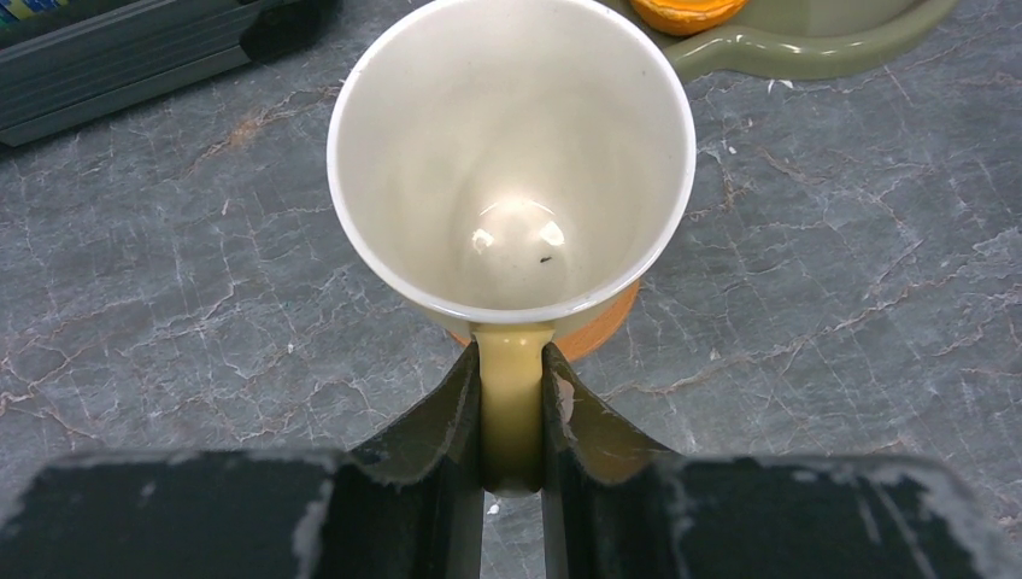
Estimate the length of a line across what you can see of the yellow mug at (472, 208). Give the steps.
Physical size ≈ 7.1 cm
Endpoints: (329, 133), (624, 289)
Apparent size = sqrt((624 - 329)^2 + (289 - 133)^2) = 334 px
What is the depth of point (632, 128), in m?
0.130
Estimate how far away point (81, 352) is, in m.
0.221
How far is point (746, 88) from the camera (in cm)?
23.1
